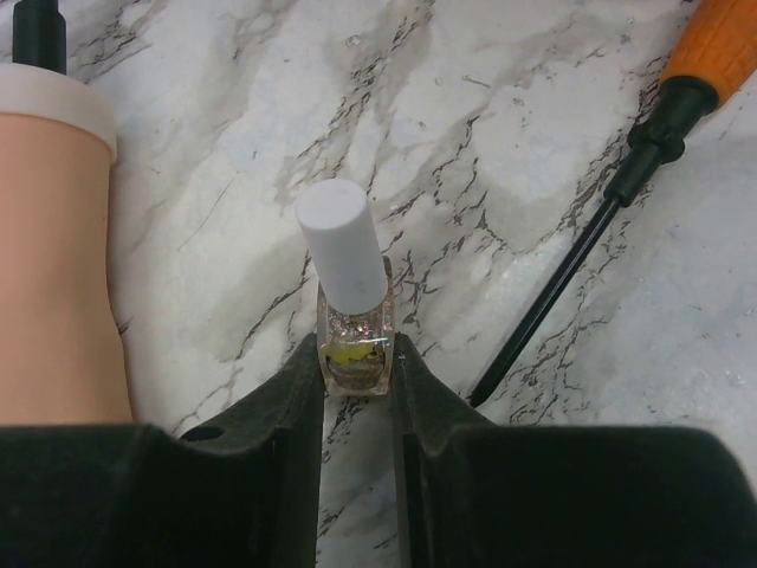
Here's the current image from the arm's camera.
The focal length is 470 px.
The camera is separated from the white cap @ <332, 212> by 3.7 in.
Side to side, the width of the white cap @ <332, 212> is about 0.6 in.
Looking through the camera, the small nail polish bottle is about 4.3 in away.
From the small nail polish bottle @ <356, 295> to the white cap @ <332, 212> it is 0.9 in.
